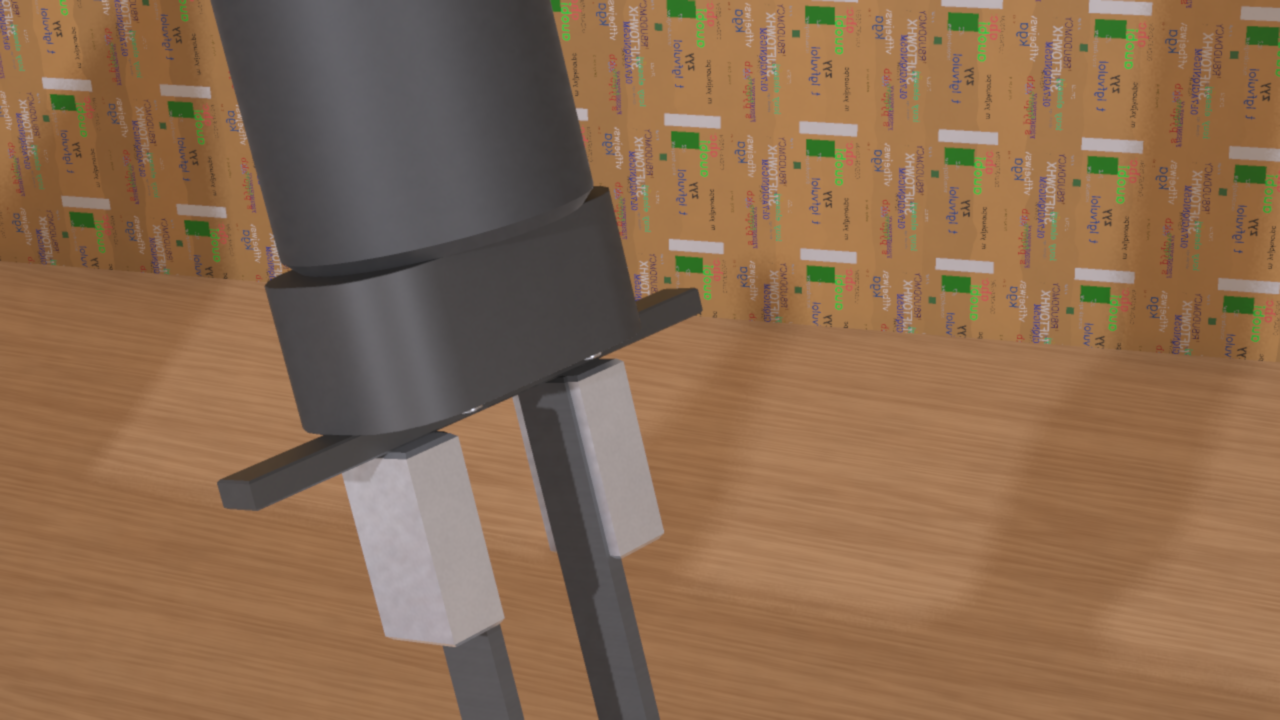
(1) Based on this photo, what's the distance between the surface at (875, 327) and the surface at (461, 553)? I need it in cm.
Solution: 241.3 centimetres
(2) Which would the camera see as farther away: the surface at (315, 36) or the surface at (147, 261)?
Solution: the surface at (147, 261)
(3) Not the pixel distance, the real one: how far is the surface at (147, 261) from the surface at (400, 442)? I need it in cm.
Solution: 269.4 centimetres
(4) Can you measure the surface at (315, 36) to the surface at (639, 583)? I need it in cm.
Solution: 195.1 centimetres
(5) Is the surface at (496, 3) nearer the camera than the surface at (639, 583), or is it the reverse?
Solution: the surface at (496, 3)
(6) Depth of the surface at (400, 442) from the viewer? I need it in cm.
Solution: 45.8 centimetres
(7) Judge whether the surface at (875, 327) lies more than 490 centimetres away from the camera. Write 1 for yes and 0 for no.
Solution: 0
